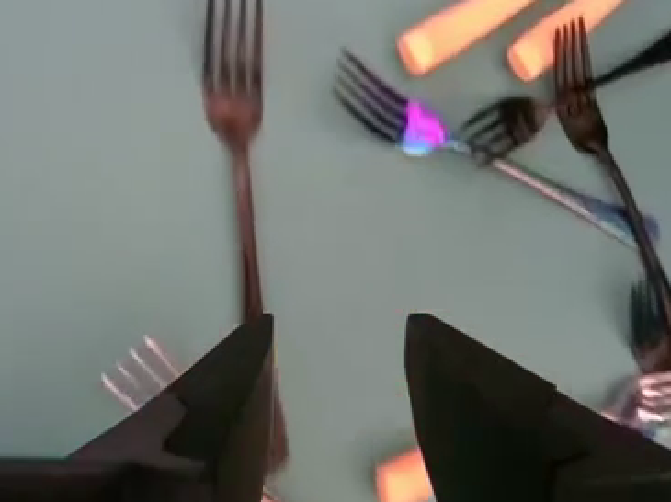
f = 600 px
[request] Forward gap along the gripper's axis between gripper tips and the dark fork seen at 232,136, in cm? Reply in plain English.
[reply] Only counting the approach direction, the dark fork seen at 232,136 is forward of the fingertip plane by 15.3 cm.
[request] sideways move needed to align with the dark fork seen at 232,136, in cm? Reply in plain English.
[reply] With respect to the gripper tips, the lateral displacement of the dark fork seen at 232,136 is 3.2 cm to the left.
